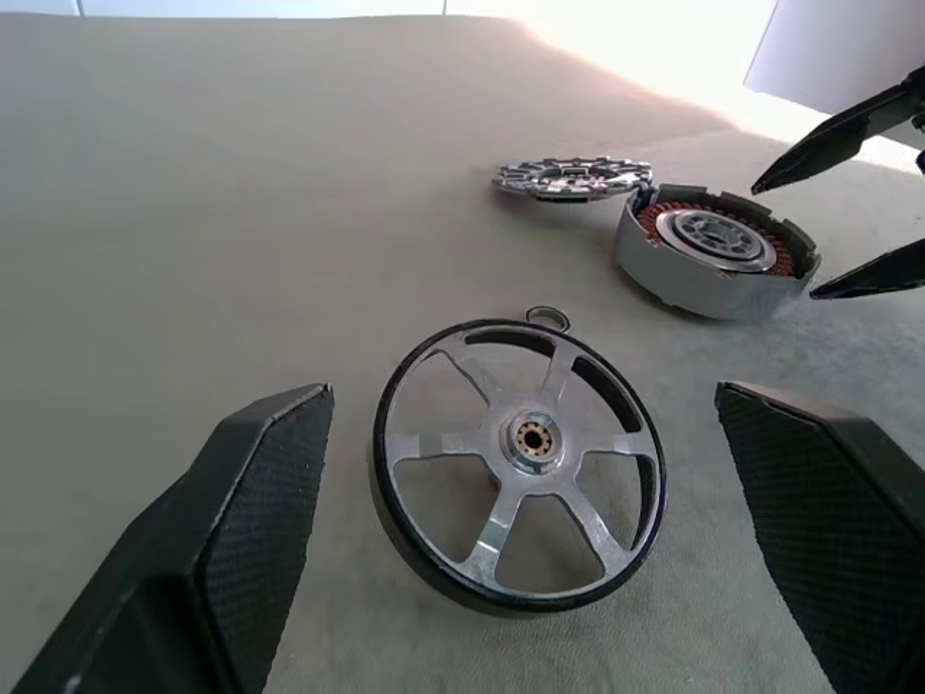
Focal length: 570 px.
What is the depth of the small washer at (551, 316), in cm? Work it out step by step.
True span ~ 1.8 cm
Opposite edges: (527, 310), (570, 322)
Span in pixels = sqrt((570 - 527)**2 + (322 - 310)**2) = 45 px
Distance from the camera = focal length * true span / span in pixels = 570 * 1.8 / 45 = 22.8 cm
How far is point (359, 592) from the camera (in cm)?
13.3
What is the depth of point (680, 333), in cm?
23.2
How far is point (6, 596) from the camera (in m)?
0.122
